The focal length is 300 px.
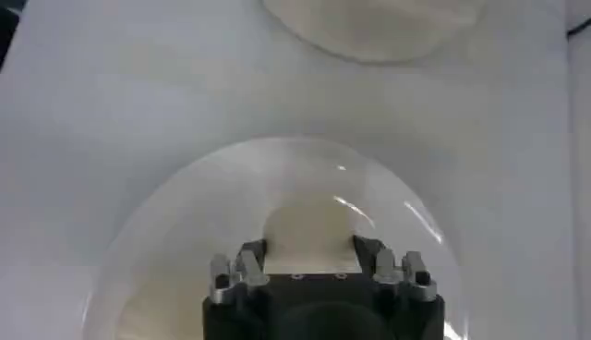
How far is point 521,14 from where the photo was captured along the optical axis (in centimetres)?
36.8

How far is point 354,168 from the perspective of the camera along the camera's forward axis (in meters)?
0.27

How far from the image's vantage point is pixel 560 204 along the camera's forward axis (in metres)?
0.33

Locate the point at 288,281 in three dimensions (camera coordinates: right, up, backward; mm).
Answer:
(-4, -46, -129)

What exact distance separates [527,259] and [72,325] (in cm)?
41.9

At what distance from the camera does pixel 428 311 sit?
0.388 feet

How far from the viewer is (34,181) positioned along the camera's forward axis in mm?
240

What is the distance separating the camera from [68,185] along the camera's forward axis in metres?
0.24

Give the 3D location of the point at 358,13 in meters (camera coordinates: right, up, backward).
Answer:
(0.064, 0.167, -0.311)

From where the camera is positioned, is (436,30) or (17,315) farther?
(436,30)

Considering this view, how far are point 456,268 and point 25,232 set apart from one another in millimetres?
364

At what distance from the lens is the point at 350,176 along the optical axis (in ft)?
0.89

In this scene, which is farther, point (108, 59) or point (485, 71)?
point (485, 71)

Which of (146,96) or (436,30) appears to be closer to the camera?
(146,96)

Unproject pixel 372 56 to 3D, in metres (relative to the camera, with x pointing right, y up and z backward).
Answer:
(0.078, 0.121, -0.310)

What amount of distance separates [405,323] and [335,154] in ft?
0.56

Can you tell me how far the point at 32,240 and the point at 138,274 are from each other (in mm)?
88

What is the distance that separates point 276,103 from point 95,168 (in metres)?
0.17

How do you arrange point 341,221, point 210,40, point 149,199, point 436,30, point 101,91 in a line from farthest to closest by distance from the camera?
point 436,30, point 210,40, point 101,91, point 149,199, point 341,221

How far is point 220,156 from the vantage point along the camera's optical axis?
250 millimetres

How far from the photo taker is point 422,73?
1.068 feet

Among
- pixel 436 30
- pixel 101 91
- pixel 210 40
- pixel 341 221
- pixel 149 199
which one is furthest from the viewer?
pixel 436 30

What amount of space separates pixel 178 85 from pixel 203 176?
0.09 meters
